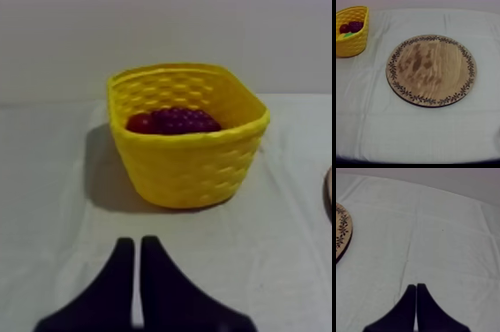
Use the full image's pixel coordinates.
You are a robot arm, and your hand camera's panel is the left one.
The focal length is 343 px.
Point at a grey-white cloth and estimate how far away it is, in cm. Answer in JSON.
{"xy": [9, 221], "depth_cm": 43.9}
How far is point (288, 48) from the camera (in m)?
0.637
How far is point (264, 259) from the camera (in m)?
0.343
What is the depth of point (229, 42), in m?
0.644
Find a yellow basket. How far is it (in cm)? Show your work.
Location: (190, 168)
Edges: (112, 136), (261, 136)
Span in pixels = 261 - 112 = 149 px
Actual span ≈ 17.0 cm
Distance from the camera = focal length × actual span / span in pixels = 343 × 17.0 / 149 = 39.1 cm
